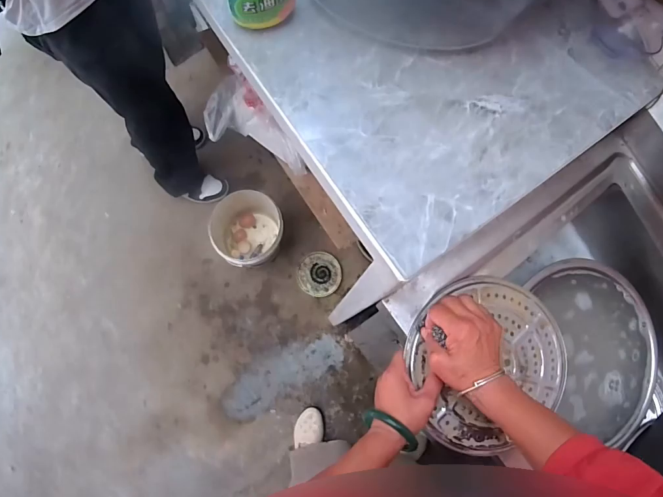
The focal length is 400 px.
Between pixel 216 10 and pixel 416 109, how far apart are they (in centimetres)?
28.1

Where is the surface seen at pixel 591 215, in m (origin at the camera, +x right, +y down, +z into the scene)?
(0.530, -0.077, 0.697)

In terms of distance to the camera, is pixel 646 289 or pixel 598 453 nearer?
pixel 598 453

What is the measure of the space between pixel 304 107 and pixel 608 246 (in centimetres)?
70.4

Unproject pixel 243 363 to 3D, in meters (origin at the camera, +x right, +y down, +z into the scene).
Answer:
(-0.288, 0.360, 1.223)

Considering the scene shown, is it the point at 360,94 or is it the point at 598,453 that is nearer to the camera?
the point at 598,453

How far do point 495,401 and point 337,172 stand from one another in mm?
284

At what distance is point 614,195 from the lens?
0.624 m

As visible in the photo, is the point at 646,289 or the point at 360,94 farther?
the point at 646,289

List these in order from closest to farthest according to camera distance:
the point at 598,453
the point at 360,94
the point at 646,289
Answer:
the point at 598,453 → the point at 360,94 → the point at 646,289

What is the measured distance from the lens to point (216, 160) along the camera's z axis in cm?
134.7

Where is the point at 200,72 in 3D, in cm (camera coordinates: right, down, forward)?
(-54.9, -70.1, 144.4)

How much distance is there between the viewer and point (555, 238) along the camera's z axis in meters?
0.716

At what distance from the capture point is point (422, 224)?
367 millimetres

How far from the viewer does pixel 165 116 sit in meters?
0.967

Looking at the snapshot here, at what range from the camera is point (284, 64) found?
1.317 ft

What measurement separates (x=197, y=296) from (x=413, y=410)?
1.010 m

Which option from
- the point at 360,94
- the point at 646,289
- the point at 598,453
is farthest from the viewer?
the point at 646,289

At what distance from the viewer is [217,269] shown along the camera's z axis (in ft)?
4.260

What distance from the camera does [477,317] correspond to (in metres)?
0.418

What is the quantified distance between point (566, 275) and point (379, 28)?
0.526 meters

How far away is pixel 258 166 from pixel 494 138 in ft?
3.524

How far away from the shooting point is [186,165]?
1.137 m
